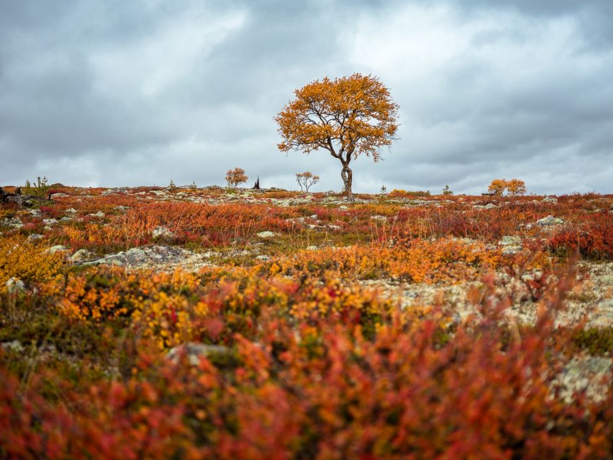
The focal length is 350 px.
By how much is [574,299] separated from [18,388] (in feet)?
25.1

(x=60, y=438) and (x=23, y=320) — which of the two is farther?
(x=23, y=320)

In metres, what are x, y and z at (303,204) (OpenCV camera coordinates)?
(-0.16, -1.86, 24.81)

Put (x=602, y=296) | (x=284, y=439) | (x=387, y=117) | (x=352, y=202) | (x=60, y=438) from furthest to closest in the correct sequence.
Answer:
(x=387, y=117)
(x=352, y=202)
(x=602, y=296)
(x=60, y=438)
(x=284, y=439)

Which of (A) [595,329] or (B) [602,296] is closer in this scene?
(A) [595,329]

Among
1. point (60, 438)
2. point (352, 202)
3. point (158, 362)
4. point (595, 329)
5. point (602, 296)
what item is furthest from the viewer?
point (352, 202)

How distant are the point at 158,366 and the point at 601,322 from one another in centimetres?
576

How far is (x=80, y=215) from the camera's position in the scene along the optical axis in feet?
55.0

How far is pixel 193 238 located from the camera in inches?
475

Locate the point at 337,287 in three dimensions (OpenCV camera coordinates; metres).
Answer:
(0.47, 0.86, 5.21)

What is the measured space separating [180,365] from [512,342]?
339 centimetres

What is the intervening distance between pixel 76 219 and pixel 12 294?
34.9 ft

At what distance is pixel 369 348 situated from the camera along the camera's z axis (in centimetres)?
239

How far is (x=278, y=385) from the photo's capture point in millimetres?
2388

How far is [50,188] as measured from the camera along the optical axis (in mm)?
31684

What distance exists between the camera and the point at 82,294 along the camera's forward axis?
5.65m

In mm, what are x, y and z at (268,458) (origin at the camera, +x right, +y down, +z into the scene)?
(-187, 1133, 1723)

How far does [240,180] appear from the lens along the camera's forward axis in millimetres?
78369

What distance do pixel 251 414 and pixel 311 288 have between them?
11.2 ft

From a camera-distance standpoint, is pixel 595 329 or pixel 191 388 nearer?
pixel 191 388

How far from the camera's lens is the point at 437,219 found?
14.0 metres

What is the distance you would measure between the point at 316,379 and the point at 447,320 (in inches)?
93.8

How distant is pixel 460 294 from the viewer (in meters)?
6.04
